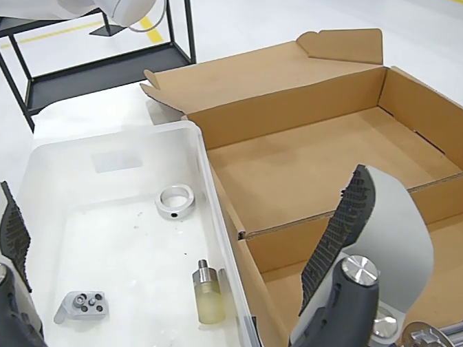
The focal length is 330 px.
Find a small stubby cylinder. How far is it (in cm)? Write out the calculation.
Location: (209, 295)
Opposite edges: (204, 260), (213, 325)
Apparent span = sqrt((213 - 204)^2 + (325 - 260)^2) = 66 px
Real span: about 6.0 cm
Distance = focal length * real span / apparent span = 330 * 6.0 / 66 = 30.0 cm
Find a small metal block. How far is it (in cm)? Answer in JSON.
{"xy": [83, 303], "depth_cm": 31.0}
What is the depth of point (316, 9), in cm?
281.1
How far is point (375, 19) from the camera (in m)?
2.518
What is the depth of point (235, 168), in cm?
45.6
